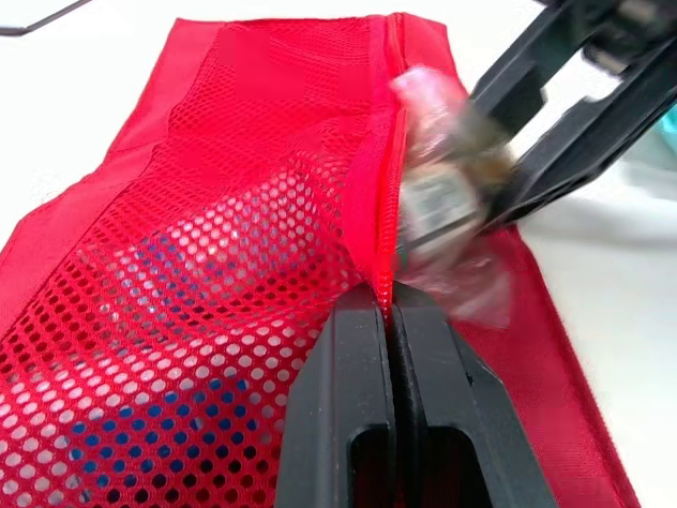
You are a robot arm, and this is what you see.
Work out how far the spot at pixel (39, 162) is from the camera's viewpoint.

7.9in

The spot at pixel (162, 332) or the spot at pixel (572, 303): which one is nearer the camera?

the spot at pixel (162, 332)

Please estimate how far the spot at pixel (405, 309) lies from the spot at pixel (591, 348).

3.2in

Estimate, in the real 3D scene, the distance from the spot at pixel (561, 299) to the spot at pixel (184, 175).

5.6in

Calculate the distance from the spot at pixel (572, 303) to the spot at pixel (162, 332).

4.8in

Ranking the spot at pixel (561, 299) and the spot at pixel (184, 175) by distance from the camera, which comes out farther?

the spot at pixel (184, 175)

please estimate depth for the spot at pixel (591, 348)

4.8in

